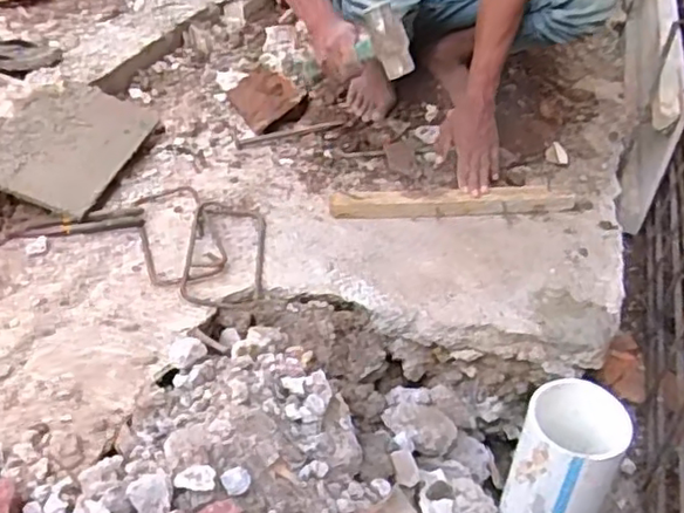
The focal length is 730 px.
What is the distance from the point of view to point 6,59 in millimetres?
1459

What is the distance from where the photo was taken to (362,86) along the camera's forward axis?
1487 mm

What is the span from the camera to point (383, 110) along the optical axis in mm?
1470

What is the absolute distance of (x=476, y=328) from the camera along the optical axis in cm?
103.7

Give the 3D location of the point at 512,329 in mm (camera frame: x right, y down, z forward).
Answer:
(240, 103, 1034)

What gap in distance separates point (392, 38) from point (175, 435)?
1.914 ft

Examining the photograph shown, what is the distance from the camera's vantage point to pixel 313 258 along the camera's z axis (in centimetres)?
112.4

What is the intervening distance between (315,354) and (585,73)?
1.152 metres

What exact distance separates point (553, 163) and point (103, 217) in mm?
840

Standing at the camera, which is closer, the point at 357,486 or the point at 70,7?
the point at 357,486

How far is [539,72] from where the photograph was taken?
5.536 ft

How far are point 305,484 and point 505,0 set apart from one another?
2.851 ft

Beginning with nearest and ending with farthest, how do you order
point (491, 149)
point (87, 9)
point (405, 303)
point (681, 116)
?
1. point (405, 303)
2. point (491, 149)
3. point (681, 116)
4. point (87, 9)

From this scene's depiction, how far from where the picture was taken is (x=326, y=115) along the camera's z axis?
1450 millimetres

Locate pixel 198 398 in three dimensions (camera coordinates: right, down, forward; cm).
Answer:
(-17.5, 17.3, 87.8)

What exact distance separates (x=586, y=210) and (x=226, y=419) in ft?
2.542

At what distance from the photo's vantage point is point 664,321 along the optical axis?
48.12 inches

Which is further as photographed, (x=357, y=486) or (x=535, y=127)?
(x=535, y=127)

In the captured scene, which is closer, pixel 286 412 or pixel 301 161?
pixel 286 412

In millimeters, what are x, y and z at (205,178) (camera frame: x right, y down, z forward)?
(-245, -140, 1293)

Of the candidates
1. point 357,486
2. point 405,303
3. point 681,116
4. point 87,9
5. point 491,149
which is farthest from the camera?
point 87,9

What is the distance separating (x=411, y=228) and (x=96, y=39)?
0.890m

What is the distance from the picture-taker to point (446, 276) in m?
1.112
